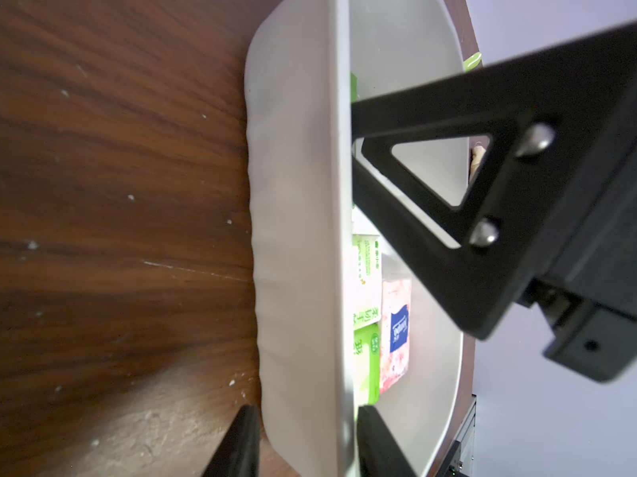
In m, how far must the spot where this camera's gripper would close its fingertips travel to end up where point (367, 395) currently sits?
0.08

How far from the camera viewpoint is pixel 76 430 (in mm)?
81

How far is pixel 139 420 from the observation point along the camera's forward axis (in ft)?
0.31

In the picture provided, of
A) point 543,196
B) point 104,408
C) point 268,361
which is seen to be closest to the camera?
point 543,196

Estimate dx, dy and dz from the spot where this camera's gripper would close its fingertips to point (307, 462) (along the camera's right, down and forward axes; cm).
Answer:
(-0.3, 2.5, 0.7)

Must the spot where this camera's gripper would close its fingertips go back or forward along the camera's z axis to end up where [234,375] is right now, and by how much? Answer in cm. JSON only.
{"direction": "forward", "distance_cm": 3.5}

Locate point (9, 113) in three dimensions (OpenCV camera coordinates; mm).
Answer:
(-84, -32, 74)

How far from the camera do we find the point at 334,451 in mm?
84

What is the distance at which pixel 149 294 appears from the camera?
0.10m

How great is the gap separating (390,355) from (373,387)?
0.087 ft

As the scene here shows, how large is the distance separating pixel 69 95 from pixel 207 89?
0.158ft

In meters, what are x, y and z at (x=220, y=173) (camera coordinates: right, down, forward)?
(-0.044, -0.027, 0.122)

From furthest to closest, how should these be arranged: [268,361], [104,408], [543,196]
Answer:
1. [268,361]
2. [104,408]
3. [543,196]

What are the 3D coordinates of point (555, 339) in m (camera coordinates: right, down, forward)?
(0.065, 0.026, 0.073)

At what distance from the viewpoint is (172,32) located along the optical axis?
10.7cm

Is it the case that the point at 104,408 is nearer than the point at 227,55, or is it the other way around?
the point at 104,408

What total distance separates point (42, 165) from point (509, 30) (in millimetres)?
723

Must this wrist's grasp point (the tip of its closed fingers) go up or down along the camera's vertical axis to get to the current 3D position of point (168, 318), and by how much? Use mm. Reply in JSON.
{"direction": "up", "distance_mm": 26}

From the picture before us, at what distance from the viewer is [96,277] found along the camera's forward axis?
87 millimetres

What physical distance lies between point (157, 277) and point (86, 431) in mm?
51

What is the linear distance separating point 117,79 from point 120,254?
5.6cm

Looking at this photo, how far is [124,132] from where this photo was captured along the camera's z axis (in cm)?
9.4

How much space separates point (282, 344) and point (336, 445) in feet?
0.14

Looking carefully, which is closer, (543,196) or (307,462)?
(543,196)

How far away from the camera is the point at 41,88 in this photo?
0.259 feet

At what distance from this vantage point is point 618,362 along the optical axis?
0.217 feet

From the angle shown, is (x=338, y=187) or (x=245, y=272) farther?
(x=245, y=272)
